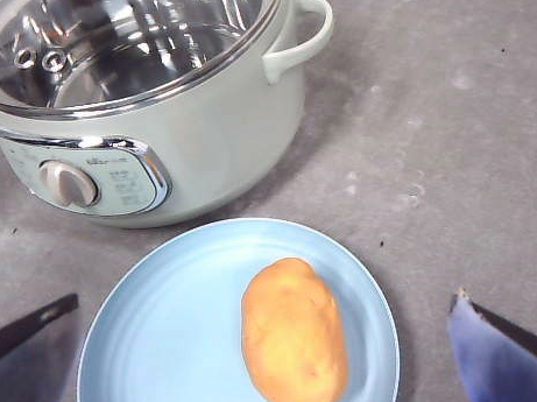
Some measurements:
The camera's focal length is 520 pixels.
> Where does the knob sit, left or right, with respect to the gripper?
Left
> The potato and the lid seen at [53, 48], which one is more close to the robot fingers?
The potato
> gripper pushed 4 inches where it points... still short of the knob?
Yep
